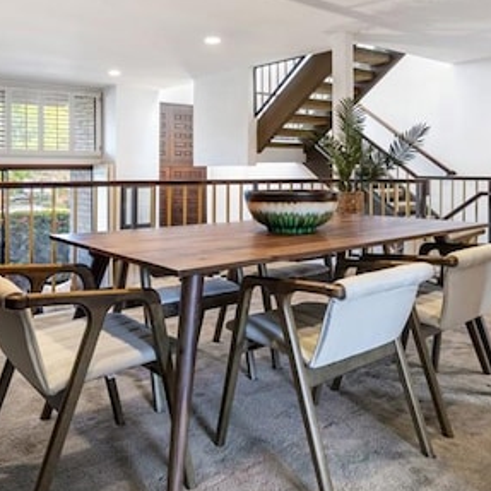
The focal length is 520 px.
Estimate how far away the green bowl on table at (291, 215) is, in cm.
220.9
